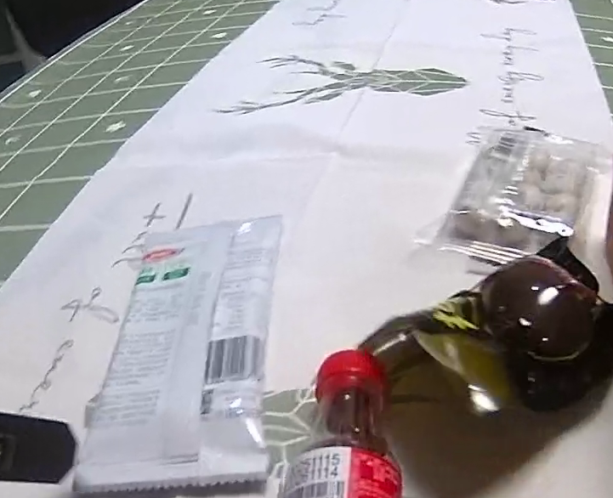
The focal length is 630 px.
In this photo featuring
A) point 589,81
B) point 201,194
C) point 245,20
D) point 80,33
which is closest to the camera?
point 201,194

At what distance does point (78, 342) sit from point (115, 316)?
19mm

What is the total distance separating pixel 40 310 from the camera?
267mm

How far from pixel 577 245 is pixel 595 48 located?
0.894ft

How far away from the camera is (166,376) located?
0.686 feet

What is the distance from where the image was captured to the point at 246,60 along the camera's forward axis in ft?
1.587

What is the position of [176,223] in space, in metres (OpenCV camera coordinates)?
(-0.062, -0.013, 0.303)

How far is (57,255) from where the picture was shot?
0.301 m

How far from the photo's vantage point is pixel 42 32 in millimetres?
717

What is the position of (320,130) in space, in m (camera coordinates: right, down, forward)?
(0.007, -0.068, 0.361)

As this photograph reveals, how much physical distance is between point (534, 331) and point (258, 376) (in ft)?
0.292

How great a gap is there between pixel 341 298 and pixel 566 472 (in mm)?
107

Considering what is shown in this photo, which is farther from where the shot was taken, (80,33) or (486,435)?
(80,33)

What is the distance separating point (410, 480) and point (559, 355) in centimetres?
5.7

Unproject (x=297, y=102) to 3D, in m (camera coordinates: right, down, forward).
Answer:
(-0.006, -0.094, 0.401)

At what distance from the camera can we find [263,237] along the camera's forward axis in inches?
11.07

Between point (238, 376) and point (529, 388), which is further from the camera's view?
point (238, 376)

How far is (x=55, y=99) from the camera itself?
503 mm

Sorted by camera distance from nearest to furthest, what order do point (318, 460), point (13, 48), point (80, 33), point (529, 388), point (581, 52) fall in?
point (318, 460) → point (529, 388) → point (581, 52) → point (80, 33) → point (13, 48)

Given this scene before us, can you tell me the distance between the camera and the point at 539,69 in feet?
1.355

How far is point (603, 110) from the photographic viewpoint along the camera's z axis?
0.354 meters

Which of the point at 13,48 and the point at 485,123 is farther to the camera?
the point at 13,48
